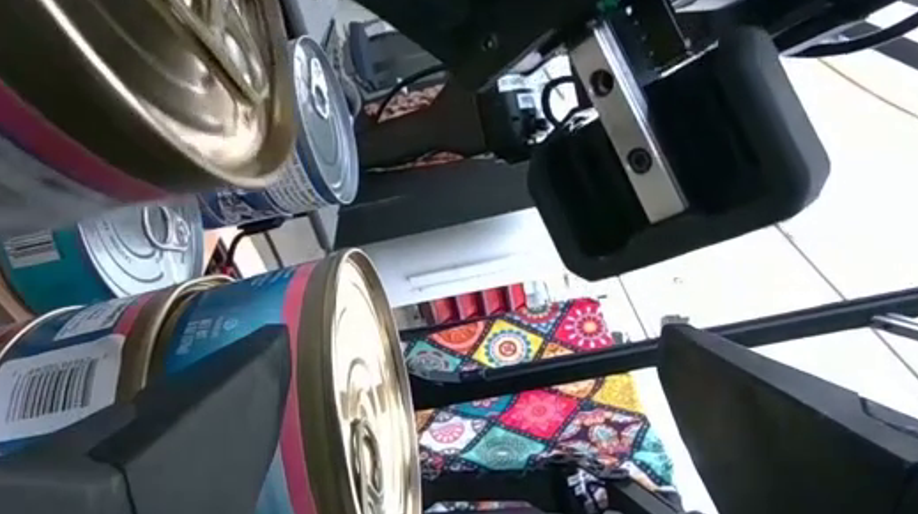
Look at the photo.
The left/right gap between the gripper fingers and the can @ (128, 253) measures 12 cm to the left.
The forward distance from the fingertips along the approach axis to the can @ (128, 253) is 10 cm.
